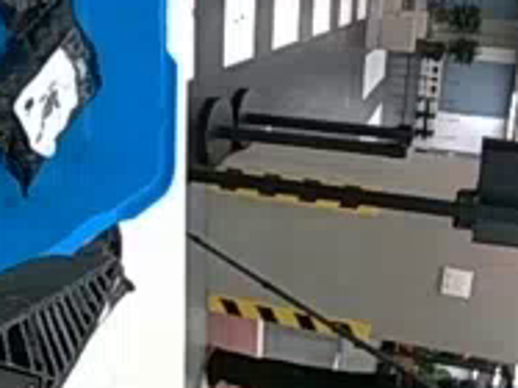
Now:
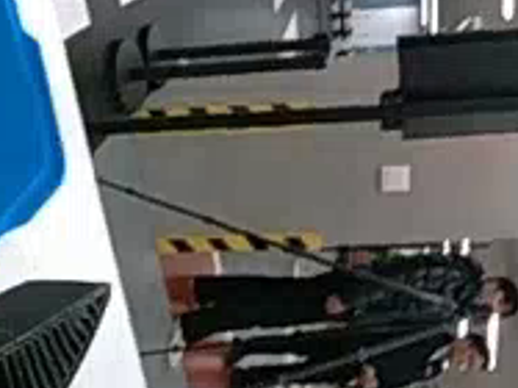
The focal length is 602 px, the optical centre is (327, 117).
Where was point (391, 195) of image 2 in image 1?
[450, 299]
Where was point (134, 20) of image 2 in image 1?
[233, 82]
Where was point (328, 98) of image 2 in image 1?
[402, 187]
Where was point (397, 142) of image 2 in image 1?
[465, 244]
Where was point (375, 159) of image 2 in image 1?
[439, 257]
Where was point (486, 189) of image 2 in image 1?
out of view
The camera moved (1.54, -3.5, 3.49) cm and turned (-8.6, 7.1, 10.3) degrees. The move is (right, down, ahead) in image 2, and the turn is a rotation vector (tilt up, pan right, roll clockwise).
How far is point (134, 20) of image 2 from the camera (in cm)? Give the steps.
Same point in image 1: (233, 82)
Lens distortion: small
With the camera's turn undone = (233, 82) rotated by (8.6, -7.1, -10.3) degrees = (139, 13)
Disparity in y = 13 - 20 = -7 px, too small to triangulate
Depth by eye ≈ 282.8 cm
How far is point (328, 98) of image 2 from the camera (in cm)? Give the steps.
Same point in image 1: (402, 187)
Lens distortion: small
With the camera's turn undone = (402, 187) rotated by (8.6, -7.1, -10.3) degrees = (330, 89)
Disparity in y = 89 - 98 = -9 px, too small to triangulate
Depth by eye ≈ 273.7 cm
